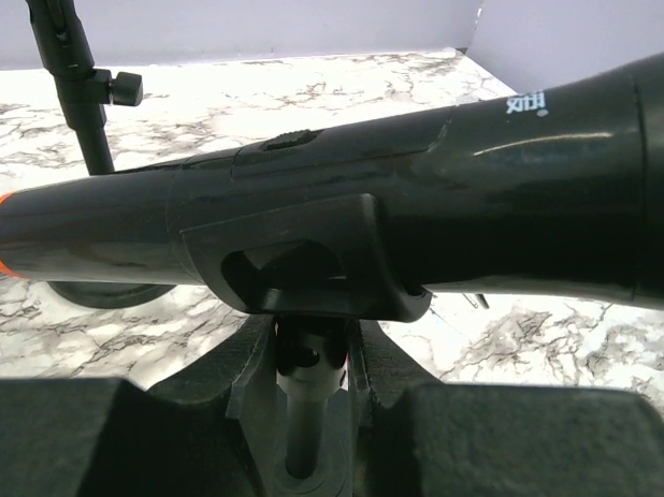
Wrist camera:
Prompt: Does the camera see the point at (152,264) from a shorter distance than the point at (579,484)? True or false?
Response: False

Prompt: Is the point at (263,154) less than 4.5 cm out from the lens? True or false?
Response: False

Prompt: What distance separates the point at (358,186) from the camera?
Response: About 7.3 cm

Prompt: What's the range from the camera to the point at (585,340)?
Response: About 35.3 cm

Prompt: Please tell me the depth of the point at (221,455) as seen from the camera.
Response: About 4.7 cm

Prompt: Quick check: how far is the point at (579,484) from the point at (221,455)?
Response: About 3.6 cm

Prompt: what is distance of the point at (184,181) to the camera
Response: About 9.0 cm

